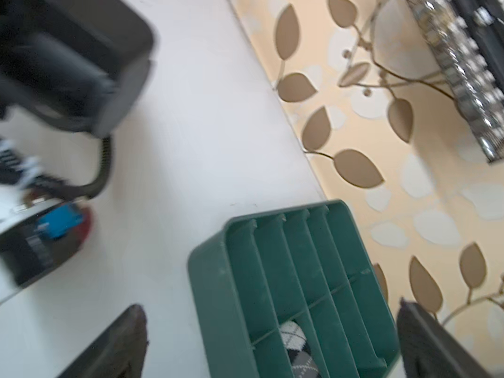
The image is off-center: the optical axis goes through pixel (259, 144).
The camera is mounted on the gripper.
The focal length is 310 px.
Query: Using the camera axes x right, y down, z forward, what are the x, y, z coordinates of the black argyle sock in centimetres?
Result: (3.4, 23.4, 35.3)
